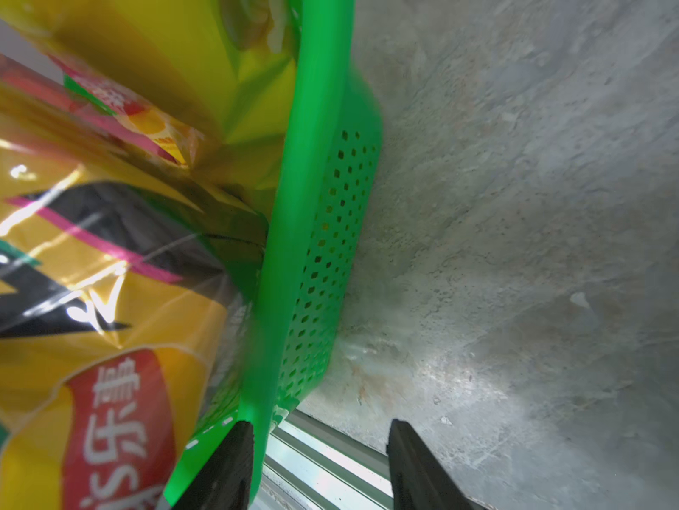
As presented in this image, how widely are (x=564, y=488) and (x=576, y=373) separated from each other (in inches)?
1.85

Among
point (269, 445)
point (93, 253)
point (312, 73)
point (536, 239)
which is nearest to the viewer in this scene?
point (93, 253)

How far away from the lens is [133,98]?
0.09 meters

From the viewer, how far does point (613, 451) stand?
11.4 centimetres

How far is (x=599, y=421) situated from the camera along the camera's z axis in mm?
117

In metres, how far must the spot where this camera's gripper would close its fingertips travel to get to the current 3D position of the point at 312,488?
0.16

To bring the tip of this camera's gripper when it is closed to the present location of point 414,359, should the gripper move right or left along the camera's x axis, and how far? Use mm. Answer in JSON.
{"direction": "right", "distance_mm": 48}

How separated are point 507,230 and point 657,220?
0.146ft

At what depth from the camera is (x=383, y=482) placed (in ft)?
0.57

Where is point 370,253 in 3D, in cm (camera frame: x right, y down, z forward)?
(1.8, 0.0, 17.8)

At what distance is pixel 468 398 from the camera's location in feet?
0.48

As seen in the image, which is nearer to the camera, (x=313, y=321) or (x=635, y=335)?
(x=635, y=335)

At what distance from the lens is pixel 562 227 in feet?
0.41

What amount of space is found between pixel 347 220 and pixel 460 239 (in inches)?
2.26

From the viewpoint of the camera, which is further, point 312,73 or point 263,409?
point 263,409

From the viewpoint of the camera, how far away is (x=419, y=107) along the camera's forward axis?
15.9cm

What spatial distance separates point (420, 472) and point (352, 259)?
11.9 cm

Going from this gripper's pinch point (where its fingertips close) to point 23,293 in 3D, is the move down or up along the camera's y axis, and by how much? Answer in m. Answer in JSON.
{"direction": "up", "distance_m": 0.048}

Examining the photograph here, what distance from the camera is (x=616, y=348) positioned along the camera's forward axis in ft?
0.37

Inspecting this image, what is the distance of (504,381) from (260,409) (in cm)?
11.1

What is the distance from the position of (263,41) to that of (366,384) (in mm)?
171

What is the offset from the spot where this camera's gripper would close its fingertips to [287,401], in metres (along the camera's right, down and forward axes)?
(-0.024, 0.023, 0.066)

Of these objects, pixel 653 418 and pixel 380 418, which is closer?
pixel 653 418

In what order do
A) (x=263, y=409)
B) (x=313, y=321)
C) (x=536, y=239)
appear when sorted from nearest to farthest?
(x=263, y=409), (x=536, y=239), (x=313, y=321)

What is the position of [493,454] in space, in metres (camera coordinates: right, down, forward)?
(0.074, 0.090, 0.138)

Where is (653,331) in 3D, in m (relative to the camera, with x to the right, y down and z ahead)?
(0.112, 0.026, 0.109)

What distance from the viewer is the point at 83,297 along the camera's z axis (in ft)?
0.19
